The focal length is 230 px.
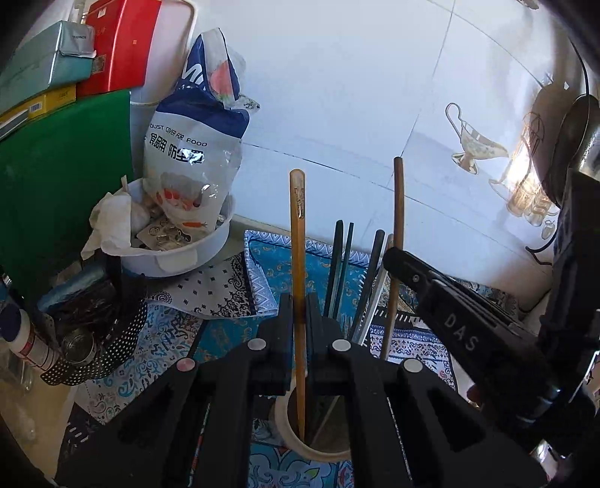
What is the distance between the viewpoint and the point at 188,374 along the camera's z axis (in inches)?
2.40

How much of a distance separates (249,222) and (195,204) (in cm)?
15.1

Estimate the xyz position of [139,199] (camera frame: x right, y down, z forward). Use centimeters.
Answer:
(-24.4, -6.4, 28.4)

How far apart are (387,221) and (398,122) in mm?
152

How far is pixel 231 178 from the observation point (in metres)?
0.244

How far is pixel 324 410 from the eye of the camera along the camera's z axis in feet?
0.542

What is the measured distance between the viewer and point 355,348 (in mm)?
77

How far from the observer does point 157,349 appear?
0.218m

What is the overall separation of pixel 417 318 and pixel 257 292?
28.3 cm

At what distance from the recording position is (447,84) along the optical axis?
198 mm

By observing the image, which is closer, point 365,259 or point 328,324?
point 328,324

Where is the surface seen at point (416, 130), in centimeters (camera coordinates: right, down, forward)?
(15.1, -14.6, 24.9)

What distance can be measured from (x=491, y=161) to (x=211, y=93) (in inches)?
14.55

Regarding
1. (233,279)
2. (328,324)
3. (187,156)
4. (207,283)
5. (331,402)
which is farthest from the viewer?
(233,279)

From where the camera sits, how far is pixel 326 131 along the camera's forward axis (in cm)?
27.7

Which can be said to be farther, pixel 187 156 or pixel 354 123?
pixel 354 123

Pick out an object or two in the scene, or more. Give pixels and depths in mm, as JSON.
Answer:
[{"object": "tiled wall", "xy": [338, 94], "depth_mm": 243}]

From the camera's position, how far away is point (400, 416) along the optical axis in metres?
0.055
